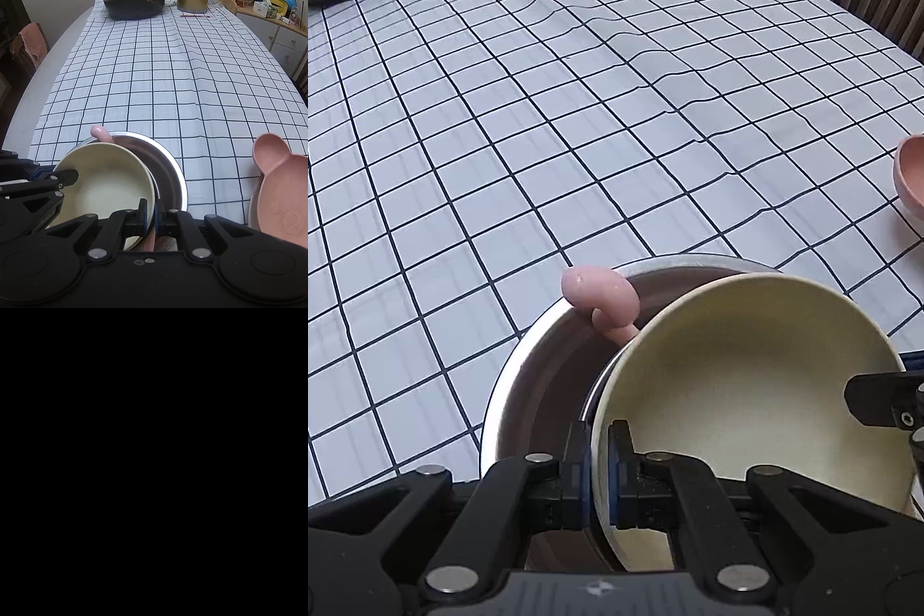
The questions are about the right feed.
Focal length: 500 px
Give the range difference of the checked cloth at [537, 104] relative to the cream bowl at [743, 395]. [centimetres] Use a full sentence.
Compared with the cream bowl at [743, 395], the checked cloth at [537, 104] is farther from the lens by 18.7 cm.

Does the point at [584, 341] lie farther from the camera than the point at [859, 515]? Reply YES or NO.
YES.

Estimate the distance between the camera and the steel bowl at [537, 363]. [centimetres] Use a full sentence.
From the lens, the steel bowl at [537, 363] is about 20.6 cm away.

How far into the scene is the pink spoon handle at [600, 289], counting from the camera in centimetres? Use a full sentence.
Measured from the camera, the pink spoon handle at [600, 289] is 19.9 cm away.

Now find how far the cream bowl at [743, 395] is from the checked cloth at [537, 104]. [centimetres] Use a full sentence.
A straight line from the checked cloth at [537, 104] to the cream bowl at [743, 395] would be 29.2 cm long.

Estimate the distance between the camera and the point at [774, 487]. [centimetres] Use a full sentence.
The distance from the camera to the point at [774, 487] comes out to 8.8 cm.

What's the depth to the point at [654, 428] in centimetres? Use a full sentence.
The distance from the camera to the point at [654, 428] comes out to 17.3 cm.

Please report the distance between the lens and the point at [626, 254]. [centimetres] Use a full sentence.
The scene depth at the point at [626, 254] is 30.2 cm.

